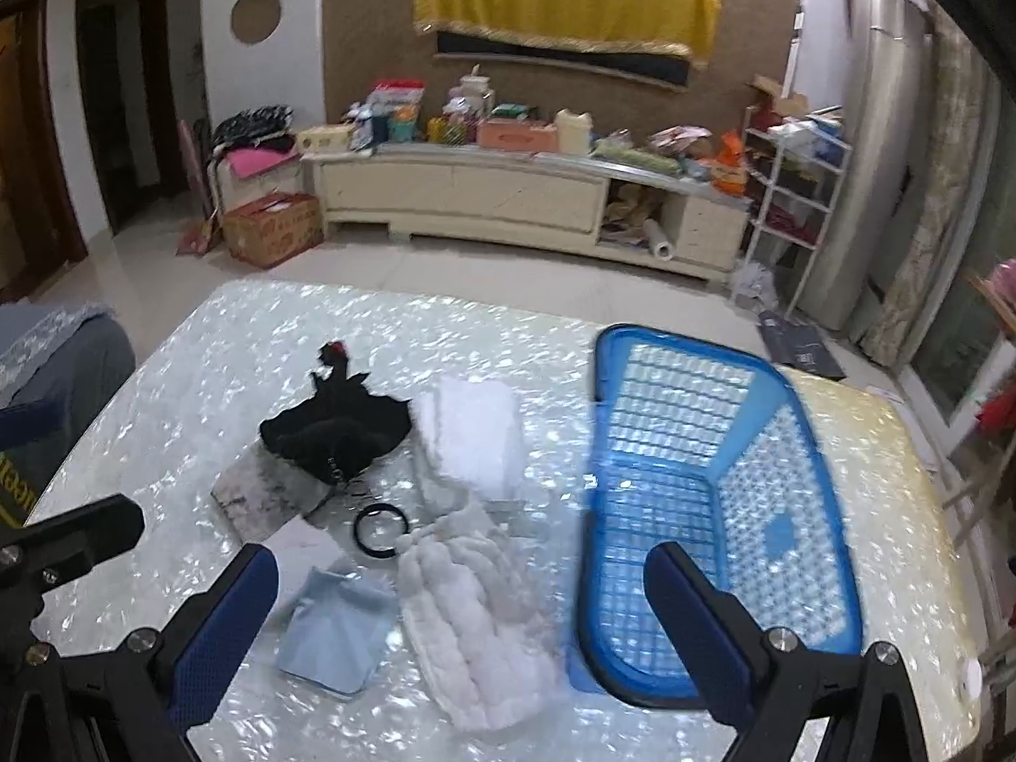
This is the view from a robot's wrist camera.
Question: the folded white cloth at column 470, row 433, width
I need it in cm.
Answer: 8.7

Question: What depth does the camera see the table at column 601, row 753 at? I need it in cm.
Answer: 21.1

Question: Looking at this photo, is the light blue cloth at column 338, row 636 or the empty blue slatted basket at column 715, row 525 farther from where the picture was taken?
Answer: empty blue slatted basket

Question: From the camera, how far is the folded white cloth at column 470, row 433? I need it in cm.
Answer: 35.5

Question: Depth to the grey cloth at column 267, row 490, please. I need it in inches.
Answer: 13.7

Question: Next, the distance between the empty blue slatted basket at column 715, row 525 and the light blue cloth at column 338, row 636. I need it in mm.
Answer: 318

